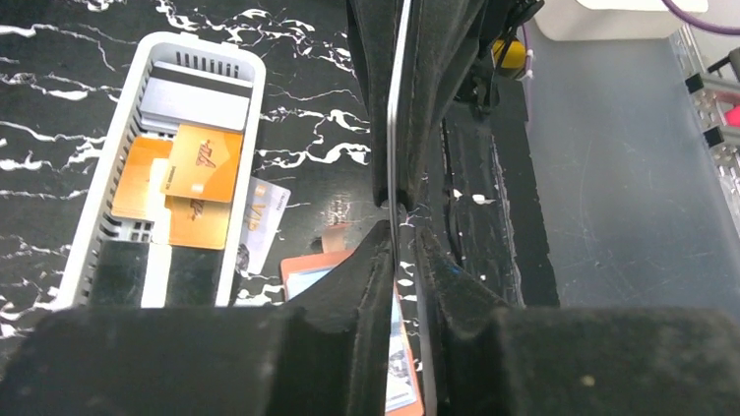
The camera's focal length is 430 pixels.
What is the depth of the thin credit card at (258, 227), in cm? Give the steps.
Physical size ≈ 8.4 cm
Opposite edges: (246, 270), (271, 184)
Apparent size = √((271 - 246)² + (270 - 184)²) = 90 px
Distance from the camera = focal length · physical size / apparent size = 430 · 8.4 / 90 = 40.1 cm
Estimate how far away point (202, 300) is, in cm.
33.3
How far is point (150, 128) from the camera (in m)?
0.375
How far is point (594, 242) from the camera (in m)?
0.540
